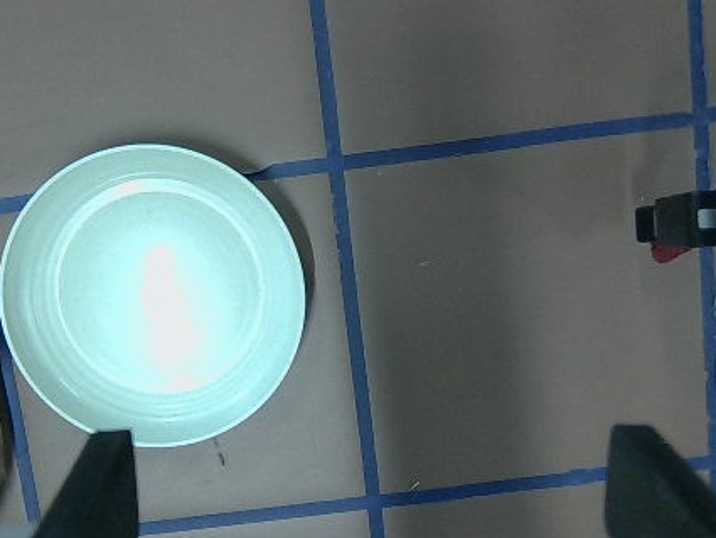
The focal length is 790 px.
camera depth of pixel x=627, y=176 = 20.6 inches
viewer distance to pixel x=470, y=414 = 21.5 inches
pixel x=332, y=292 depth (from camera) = 20.7 inches
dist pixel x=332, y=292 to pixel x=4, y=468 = 10.2 inches
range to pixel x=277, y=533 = 21.8 inches
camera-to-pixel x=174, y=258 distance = 20.1 inches
